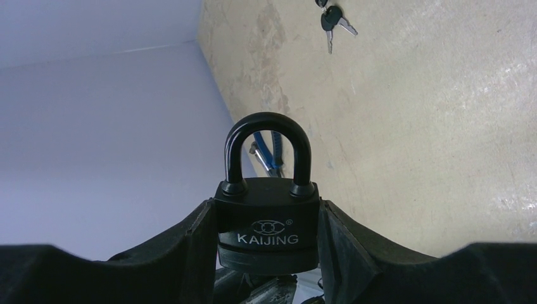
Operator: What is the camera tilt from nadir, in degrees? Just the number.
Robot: 65
